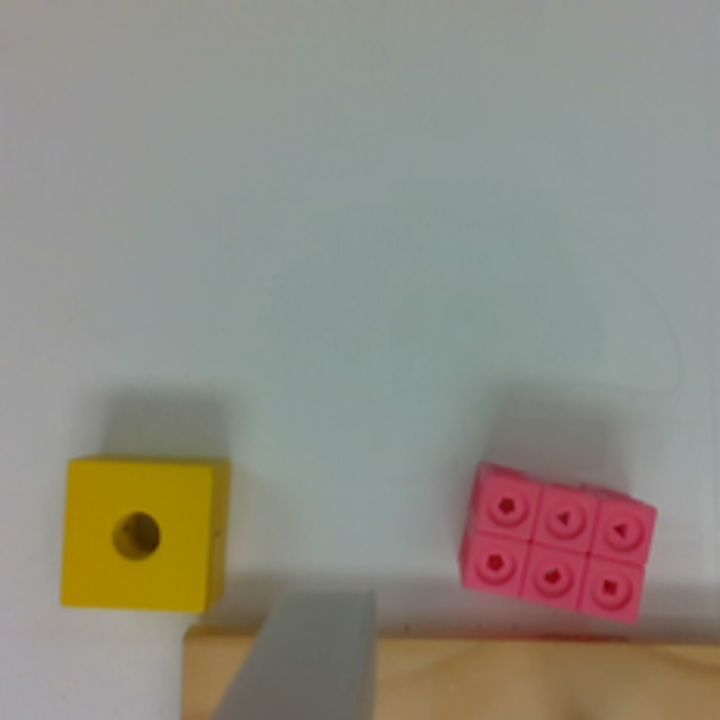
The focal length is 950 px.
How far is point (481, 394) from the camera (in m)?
0.356
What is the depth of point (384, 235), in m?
0.357
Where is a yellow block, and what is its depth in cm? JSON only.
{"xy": [144, 525], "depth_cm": 34.9}
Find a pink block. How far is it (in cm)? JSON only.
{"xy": [612, 584], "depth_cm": 32.5}
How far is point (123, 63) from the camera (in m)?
0.357
